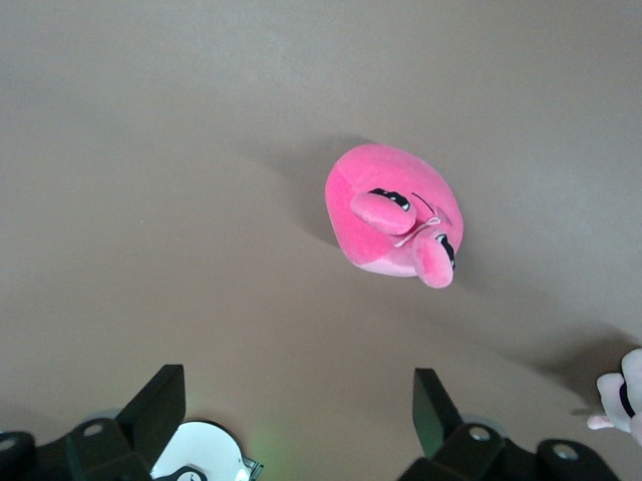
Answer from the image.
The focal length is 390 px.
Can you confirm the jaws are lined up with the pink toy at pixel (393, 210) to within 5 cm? no
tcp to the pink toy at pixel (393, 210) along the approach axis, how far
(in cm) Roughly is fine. 19 cm
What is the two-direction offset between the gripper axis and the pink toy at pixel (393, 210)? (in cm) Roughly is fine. right by 7 cm, up by 8 cm
